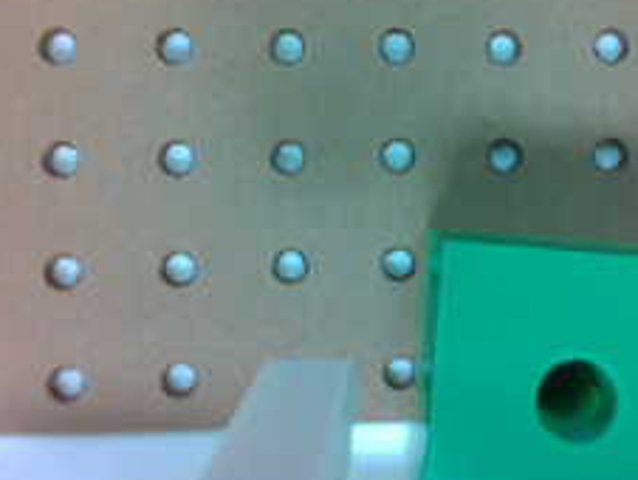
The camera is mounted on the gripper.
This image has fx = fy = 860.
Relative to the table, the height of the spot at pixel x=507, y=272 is 3.2 centimeters.
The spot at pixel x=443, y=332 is 3.2 centimeters above the table.
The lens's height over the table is 17.8 centimeters.
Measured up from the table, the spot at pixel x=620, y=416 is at 3.2 centimeters.
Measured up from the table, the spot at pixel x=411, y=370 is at 0.0 centimeters.
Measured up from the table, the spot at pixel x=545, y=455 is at 3.2 centimeters.
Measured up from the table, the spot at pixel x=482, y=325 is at 3.2 centimeters.
